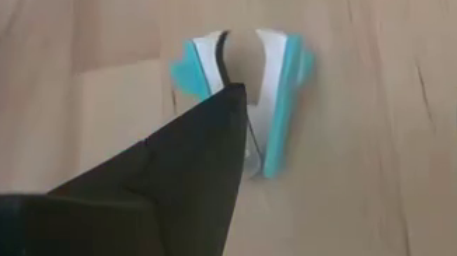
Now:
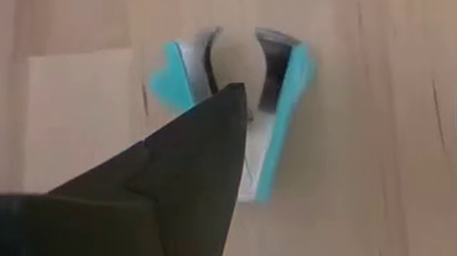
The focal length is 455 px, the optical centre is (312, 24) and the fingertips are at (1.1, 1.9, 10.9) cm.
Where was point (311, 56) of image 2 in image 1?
[310, 51]
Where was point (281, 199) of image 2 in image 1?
[288, 177]
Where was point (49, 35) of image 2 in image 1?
[98, 52]
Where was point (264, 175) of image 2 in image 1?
[271, 155]
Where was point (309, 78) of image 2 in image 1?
[309, 70]
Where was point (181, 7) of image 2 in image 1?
[201, 20]
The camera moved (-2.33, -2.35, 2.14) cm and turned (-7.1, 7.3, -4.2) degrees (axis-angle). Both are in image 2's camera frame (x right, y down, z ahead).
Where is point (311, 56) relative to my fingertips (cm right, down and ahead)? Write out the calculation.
Match in image 1: (310, 51)
Lens distortion: small
With the camera's turn undone = (310, 51) rotated by (7.1, -7.3, 4.2) degrees = (252, -8)
Parallax in y = -8 - 56 = -64 px
Pixels from centre = -8 - 24 = -32 px
Depth = (focal length · move down - pixels from centre · move ahead) / parallax = (455 · (-2.35) - (-32) · 2.14) / (-64) = (-1069.25 - (-68.48)) / (-64) = -1000.77 / (-64) = 15.6 cm
Right of the camera = (x - centre x) · depth / focal length = (311 - 312) · 15.6 / 455 = 0.0 cm
Down from the camera = (y - centre y) · depth / focal length = (56 - 24) · 15.6 / 455 = 1.1 cm
Offset = (right, down, depth) - fingertips = (0.0, 1.1, 15.6) - (1.1, 1.9, 10.9) = (-1.1, -0.8, 4.7) cm
Between the fingers? no
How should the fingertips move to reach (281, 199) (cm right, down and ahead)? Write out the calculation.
Match in image 1: (288, 177)
Lens distortion: small
With the camera's turn undone = (288, 177) rotated by (7.1, -7.3, 4.2) degrees = (222, 114)
Parallax in y = 114 - 199 = -85 px
Pixels from centre = 114 - 24 = 90 px
Depth = (focal length · move down - pixels from centre · move ahead) / parallax = (455 · (-2.35) - 90 · 2.14) / (-85) = (-1069.25 - 192.6) / (-85) = -1261.85 / (-85) = 14.8 cm
Right of the camera = (x - centre x) · depth / focal length = (281 - 312) · 14.8 / 455 = -1.0 cm
Down from the camera = (y - centre y) · depth / focal length = (199 - 24) · 14.8 / 455 = 5.7 cm
Offset = (right, down, depth) - fingertips = (-1.0, 5.7, 14.8) - (1.1, 1.9, 10.9) = (-2.1, 3.8, 3.9) cm
Between the fingers? no
